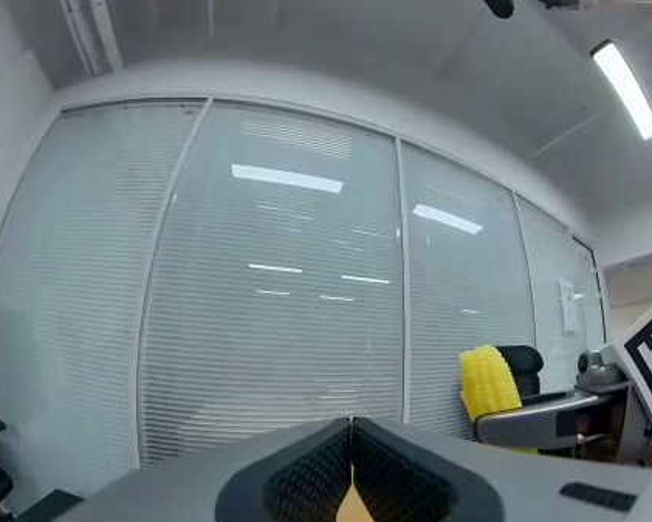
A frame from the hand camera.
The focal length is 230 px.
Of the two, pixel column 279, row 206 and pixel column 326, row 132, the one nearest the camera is pixel column 279, row 206.
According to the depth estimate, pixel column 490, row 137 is 5.8 ft from the camera.
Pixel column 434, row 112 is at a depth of 5.4 ft.
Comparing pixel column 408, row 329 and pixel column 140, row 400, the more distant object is pixel column 408, row 329.
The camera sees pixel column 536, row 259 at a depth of 4.7 ft.
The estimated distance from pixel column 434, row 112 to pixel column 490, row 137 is 2.1 ft.
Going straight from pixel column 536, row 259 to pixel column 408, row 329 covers 4.5 ft.
